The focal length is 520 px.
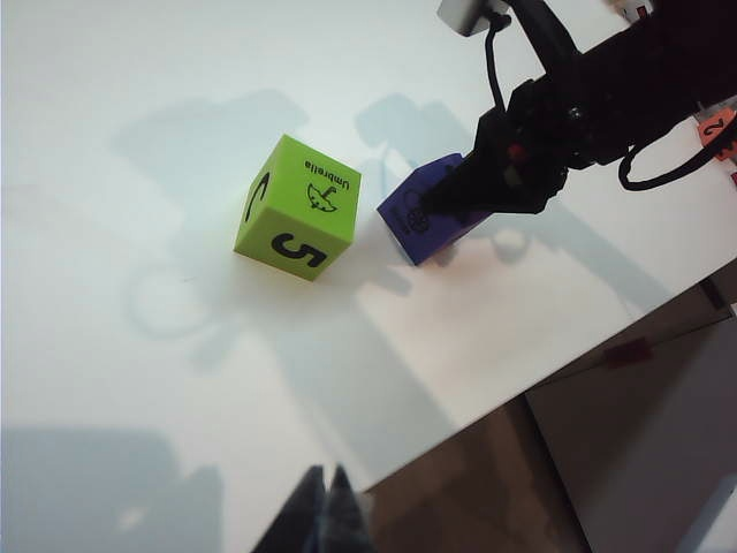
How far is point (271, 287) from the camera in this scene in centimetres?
29.8

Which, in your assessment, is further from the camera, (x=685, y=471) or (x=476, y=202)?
(x=685, y=471)

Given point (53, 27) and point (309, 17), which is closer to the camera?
point (53, 27)

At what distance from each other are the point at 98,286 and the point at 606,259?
451 mm

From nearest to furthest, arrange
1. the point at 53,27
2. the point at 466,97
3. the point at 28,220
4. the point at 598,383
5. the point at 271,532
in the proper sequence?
the point at 271,532, the point at 28,220, the point at 53,27, the point at 466,97, the point at 598,383

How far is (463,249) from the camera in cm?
40.8

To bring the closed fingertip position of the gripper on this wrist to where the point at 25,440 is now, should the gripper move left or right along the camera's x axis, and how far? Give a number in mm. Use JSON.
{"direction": "left", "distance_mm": 130}

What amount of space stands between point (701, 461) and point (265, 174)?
1.19 metres

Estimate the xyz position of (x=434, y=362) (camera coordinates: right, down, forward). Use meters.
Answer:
(0.037, 0.055, 0.340)

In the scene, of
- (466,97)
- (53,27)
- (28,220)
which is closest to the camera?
(28,220)

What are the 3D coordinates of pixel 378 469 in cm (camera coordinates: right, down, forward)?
(0.0, 10.4, 28.4)

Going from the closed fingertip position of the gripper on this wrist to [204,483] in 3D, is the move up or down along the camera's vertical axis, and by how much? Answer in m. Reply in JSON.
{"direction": "down", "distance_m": 0.054}

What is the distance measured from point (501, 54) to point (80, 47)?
1.477 feet

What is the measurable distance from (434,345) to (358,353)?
2.38 inches

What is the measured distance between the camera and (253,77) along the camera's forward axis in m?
0.36

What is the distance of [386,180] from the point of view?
0.39 m

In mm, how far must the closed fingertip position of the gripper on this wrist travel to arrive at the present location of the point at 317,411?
190

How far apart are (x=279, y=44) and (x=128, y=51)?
0.379ft

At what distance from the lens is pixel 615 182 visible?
2.016 ft

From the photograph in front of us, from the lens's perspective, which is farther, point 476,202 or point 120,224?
point 476,202

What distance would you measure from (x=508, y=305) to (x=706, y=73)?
210mm

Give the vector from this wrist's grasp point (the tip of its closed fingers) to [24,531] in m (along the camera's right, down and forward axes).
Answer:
(-0.123, 0.057, 0.099)

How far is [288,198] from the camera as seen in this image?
0.858ft

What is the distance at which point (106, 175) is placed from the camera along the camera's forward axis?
0.27 metres

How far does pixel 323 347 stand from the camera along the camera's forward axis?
0.30 metres

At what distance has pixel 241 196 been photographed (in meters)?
0.32

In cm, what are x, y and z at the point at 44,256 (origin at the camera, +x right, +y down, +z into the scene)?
(-15.3, -1.0, 24.0)
